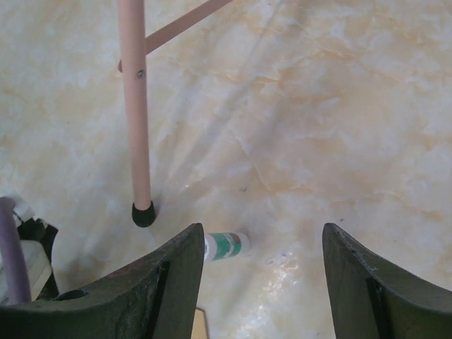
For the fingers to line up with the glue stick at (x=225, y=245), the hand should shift 0.029 m to the left.
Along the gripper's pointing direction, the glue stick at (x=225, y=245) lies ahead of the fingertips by 0.040 m.
